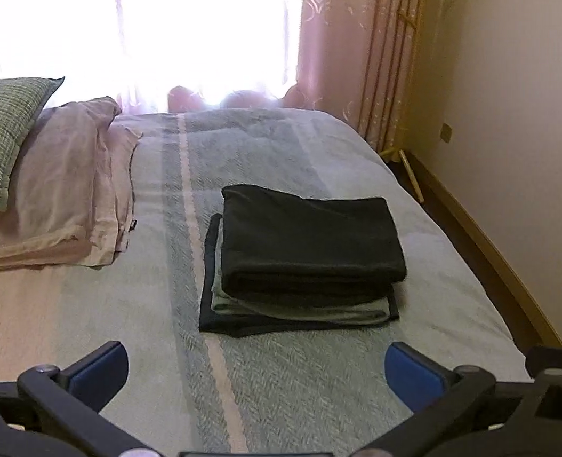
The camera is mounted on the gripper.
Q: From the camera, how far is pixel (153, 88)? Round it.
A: About 61 inches
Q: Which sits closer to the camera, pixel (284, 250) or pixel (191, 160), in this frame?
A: Pixel (284, 250)
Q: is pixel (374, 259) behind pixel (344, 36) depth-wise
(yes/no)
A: No
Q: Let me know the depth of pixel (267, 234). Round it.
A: About 27 inches
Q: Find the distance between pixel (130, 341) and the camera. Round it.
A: About 25 inches
